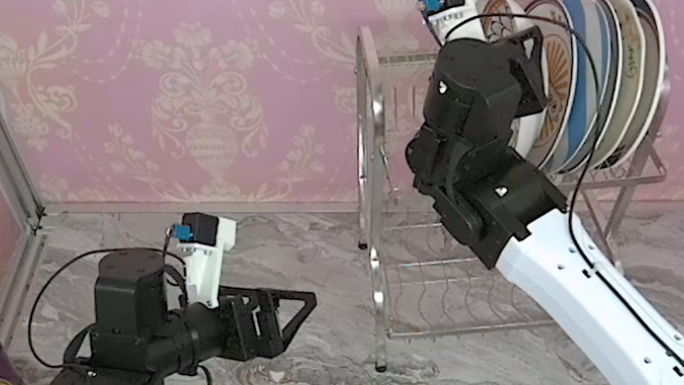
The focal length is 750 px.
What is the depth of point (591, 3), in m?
0.800
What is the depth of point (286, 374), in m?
1.035
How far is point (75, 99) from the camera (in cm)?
111.4
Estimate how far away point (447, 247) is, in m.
1.190
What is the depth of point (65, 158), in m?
1.202
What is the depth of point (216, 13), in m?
1.003
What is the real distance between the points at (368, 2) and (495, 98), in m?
0.493
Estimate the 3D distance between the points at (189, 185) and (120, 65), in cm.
23.9
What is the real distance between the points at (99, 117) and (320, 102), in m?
0.338
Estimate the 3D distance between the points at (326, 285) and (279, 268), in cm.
8.2
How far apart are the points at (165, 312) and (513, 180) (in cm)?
32.9
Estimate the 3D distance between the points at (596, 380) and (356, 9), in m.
0.599
